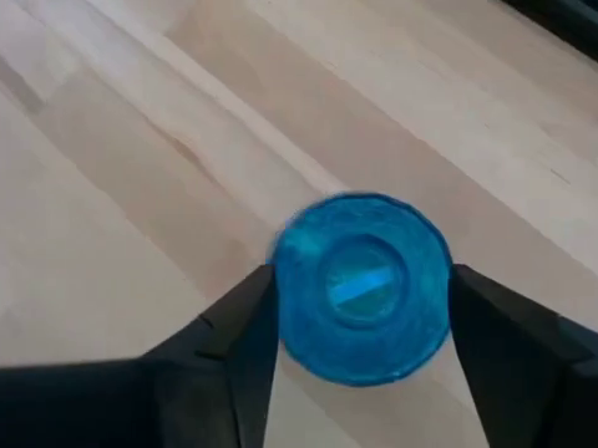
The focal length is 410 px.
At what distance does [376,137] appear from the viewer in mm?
228

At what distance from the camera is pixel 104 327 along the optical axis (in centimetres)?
22.6

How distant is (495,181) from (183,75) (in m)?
0.19

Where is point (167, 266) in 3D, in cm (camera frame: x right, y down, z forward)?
(-7.2, 2.4, 22.9)

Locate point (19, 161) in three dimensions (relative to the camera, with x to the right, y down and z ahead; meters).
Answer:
(-0.170, -0.038, 0.255)

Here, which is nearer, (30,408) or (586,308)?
(30,408)

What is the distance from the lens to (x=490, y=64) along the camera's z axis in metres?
0.23

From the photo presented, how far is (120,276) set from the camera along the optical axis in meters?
0.23

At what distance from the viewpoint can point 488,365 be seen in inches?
3.12

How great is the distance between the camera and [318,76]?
24.1 centimetres

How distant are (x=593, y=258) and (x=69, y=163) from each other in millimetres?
299

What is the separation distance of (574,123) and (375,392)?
0.18 m

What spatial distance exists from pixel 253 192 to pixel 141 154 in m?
0.07

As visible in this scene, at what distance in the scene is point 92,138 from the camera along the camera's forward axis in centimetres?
25.2

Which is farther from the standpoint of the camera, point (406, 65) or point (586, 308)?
point (406, 65)

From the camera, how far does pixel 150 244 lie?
233 millimetres

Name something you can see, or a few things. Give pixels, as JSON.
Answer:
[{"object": "round teal-blue vase", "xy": [361, 305]}]
